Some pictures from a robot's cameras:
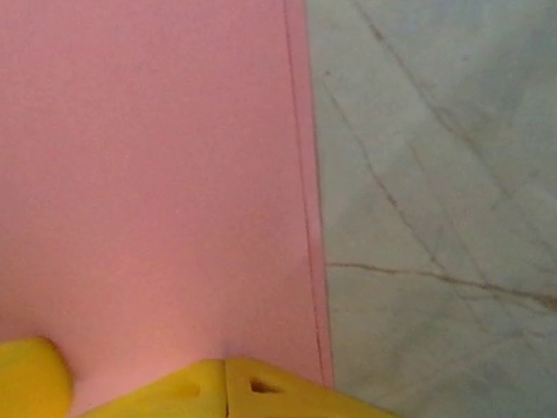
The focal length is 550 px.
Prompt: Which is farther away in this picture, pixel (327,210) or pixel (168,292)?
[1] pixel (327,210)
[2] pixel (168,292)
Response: 2

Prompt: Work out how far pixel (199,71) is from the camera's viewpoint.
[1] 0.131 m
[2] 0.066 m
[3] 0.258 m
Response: 2

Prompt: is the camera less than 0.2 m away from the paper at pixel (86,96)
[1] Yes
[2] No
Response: 1

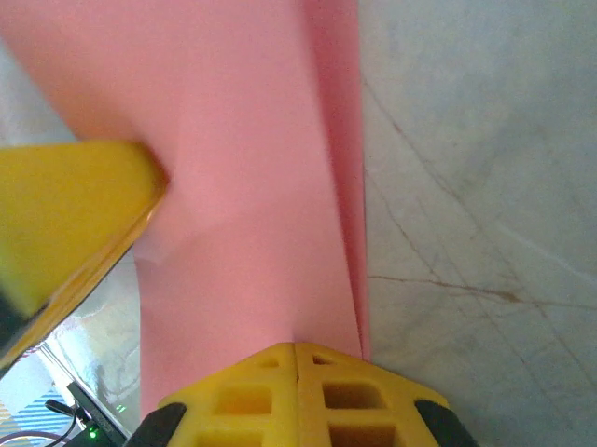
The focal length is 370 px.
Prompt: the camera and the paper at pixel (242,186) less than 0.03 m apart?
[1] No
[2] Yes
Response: 1

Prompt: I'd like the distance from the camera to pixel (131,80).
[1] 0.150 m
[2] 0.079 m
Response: 2

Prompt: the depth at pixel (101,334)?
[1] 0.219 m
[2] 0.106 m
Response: 1

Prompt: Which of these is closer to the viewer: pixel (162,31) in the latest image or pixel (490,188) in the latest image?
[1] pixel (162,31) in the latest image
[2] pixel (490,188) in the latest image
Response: 2

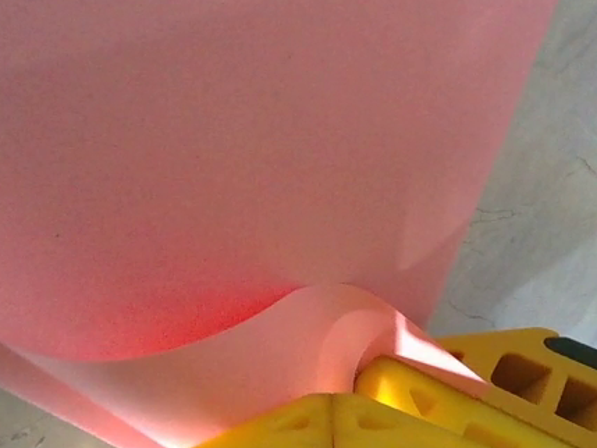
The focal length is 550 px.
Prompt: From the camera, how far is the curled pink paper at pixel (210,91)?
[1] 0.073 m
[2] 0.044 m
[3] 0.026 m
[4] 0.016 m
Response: 1

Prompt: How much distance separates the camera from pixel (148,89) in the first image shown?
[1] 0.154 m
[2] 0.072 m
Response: 2

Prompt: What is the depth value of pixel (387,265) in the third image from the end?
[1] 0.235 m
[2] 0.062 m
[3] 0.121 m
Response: 2

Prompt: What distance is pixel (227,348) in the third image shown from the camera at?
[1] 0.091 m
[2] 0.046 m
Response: 1

